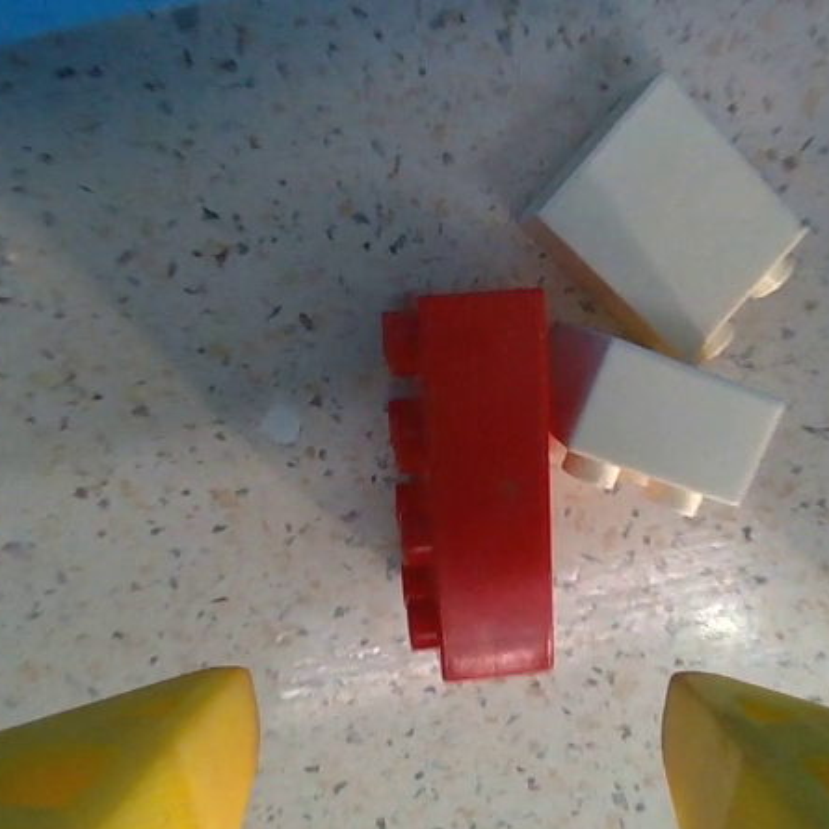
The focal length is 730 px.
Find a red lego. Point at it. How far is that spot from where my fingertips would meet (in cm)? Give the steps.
Where the fingertips would meet: at (457, 710), depth: about 9.3 cm
Red lego: at (471, 435), depth: about 11.1 cm
Ahead = object depth - fingertip depth = 11.1 - 9.3 = 1.8 cm
Right of the fingertips: about 0.2 cm
Down from the fingertips: about -3.6 cm
Straight-line distance = sqrt(ahead^2 + right^2 + down^2) = sqrt(1.8^2 + 0.2^2 + (-3.6)^2) = 4.0 cm
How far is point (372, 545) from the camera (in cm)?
14.6
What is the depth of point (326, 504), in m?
0.14
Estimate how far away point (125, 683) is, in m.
0.15
